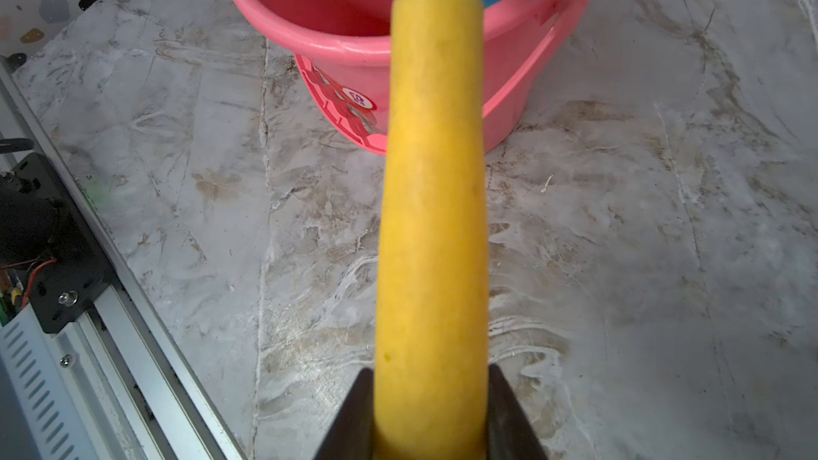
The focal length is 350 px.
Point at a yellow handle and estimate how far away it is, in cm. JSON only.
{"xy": [436, 405], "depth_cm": 6.3}
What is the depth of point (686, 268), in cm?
26.2
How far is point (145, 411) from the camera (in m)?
0.296
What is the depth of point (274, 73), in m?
0.391
